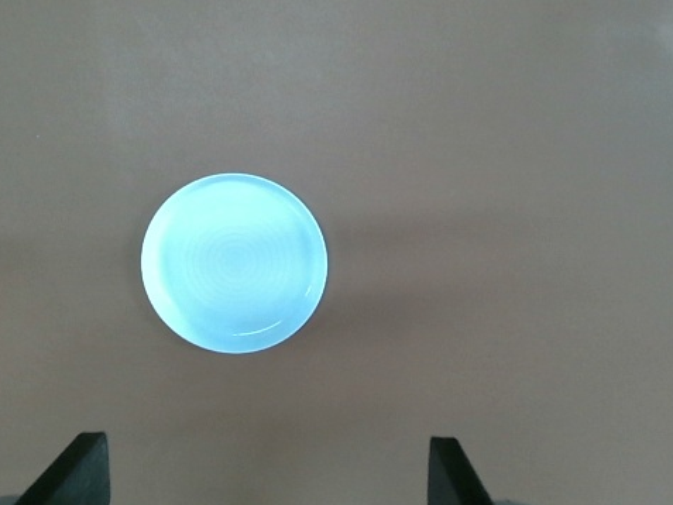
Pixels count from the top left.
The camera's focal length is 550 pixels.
the blue plate at [233, 261] camera depth	0.557 m.
point [196, 195] camera depth	0.536 m.
point [236, 71] depth value	0.523 m.
point [160, 285] depth from viewpoint	0.546 m.
point [479, 138] depth (from camera)	0.564 m.
real distance point [479, 138] to the blue plate at [233, 261]	0.281 m.
